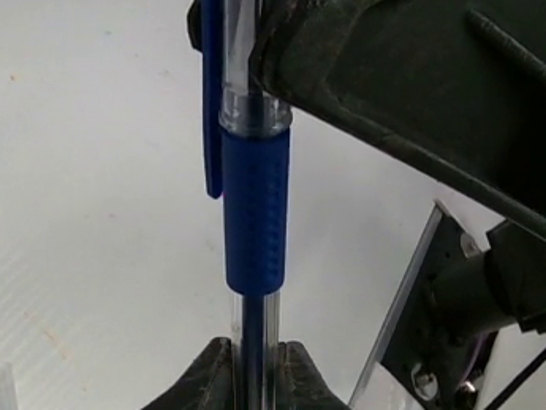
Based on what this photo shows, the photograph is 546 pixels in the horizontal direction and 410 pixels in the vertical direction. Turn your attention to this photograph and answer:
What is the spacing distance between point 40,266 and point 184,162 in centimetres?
12.5

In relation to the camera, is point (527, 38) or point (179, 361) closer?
point (527, 38)

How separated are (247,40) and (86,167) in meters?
0.289

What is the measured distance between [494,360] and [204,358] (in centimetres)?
48.1

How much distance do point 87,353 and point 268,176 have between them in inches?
9.47

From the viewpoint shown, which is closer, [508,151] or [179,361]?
[508,151]

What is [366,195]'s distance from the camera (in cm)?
51.8

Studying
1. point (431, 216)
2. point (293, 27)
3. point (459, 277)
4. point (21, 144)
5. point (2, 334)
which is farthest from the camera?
point (431, 216)

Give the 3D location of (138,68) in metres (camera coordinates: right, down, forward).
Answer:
(-0.087, -0.086, 0.414)

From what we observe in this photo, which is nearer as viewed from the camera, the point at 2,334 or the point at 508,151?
the point at 508,151

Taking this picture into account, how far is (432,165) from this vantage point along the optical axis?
99 mm

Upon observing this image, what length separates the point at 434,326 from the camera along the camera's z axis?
0.490 metres

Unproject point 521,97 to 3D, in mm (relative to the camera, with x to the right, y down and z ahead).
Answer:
(41, -17, 103)

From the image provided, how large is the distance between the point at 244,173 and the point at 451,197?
21.34 inches

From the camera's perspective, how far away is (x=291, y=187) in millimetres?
461

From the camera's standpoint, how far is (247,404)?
0.415 feet

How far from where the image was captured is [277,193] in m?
0.101

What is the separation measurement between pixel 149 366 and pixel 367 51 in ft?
0.898

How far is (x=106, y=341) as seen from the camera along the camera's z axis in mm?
315

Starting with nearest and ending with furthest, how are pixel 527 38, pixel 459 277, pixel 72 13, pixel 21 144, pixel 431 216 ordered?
pixel 527 38
pixel 21 144
pixel 72 13
pixel 459 277
pixel 431 216

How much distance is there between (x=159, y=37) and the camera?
0.439m

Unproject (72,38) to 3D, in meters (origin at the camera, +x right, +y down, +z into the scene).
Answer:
(-0.121, -0.099, 0.388)

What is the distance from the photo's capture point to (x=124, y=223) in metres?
0.353
